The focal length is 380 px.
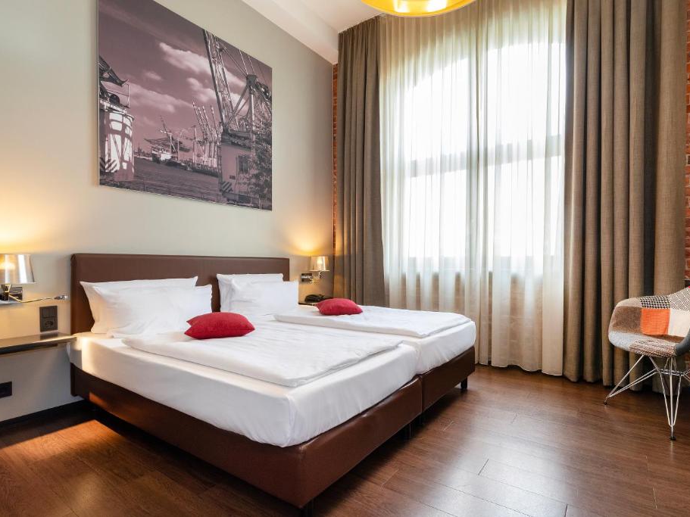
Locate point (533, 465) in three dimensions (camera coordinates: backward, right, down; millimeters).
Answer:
(-1904, 961, 1052)

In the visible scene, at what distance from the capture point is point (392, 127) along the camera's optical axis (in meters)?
4.42

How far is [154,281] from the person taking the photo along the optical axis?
297 cm

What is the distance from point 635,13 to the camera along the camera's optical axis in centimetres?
288

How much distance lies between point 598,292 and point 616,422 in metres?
1.14

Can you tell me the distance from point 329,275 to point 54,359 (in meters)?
2.99

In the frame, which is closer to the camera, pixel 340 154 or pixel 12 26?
pixel 12 26

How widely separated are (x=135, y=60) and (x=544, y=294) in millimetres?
3911

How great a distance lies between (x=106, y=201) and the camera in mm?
2890

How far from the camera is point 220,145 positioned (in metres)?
3.63

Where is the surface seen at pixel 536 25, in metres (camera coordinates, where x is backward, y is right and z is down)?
(-3.47, 1.78, -2.17)

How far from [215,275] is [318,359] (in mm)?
2043

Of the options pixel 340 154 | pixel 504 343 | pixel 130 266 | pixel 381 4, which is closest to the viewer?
pixel 381 4

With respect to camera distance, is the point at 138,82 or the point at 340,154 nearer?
the point at 138,82

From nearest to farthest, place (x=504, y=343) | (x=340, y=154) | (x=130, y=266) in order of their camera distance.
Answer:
(x=130, y=266) < (x=504, y=343) < (x=340, y=154)

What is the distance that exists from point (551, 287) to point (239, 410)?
2.96 meters

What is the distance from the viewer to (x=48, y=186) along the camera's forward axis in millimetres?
2626

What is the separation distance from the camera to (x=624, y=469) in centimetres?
184

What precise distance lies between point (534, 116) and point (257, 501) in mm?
3657

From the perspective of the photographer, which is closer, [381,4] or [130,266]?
[381,4]

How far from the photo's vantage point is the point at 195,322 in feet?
7.98

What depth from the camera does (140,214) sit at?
10.1 ft

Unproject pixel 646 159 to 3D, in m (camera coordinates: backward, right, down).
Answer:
(-2.95, 2.41, -0.79)
